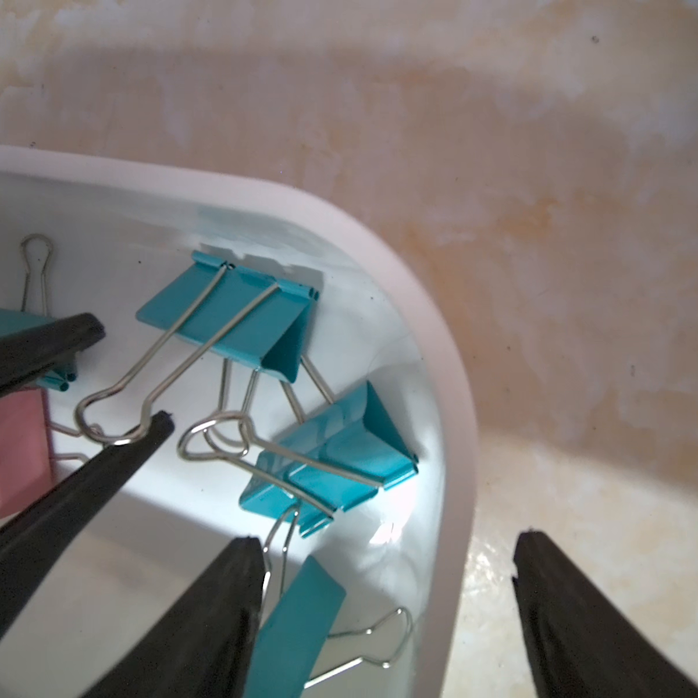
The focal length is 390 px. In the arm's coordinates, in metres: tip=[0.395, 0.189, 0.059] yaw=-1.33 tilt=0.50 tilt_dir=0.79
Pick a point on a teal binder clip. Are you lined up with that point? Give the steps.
Teal binder clip: pixel (265, 340)
Going straight down, the gripper lands at: (417, 488)
Error right in the image ≈ -0.052 m
Error up in the image ≈ 0.050 m
Image right, in the arm's axes = (cos(yaw), sin(yaw)) = (cos(-1.33), sin(-1.33)) = (0.238, -0.971)
Image up, in the arm's axes = (-sin(yaw), cos(yaw)) = (0.971, 0.238)
Move = error right × image right + error up × image up = -0.052 × (0.238, -0.971) + 0.050 × (0.971, 0.238) = (0.036, 0.062) m
New position = tip + move = (0.395, 0.189) + (0.036, 0.062) = (0.431, 0.251) m
Length of the move = √(0.036² + 0.062²) = 0.072 m
Lined up (within 0.02 m)? 0.072 ≥ 0.02, so no
